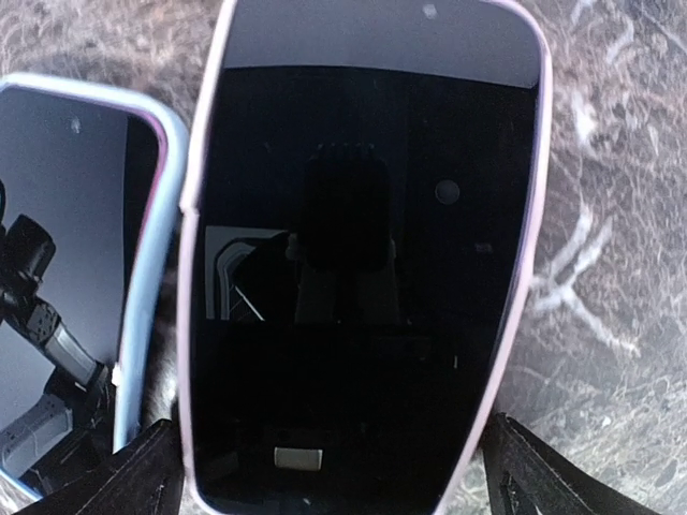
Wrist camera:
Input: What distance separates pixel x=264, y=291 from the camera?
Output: 8 cm
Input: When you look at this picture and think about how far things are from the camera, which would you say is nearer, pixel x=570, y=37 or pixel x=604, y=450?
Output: pixel x=570, y=37
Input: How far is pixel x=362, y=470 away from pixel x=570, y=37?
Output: 13 cm
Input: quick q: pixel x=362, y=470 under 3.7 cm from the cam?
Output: no
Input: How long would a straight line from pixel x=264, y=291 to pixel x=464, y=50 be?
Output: 7 cm
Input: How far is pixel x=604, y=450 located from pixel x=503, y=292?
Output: 9 cm
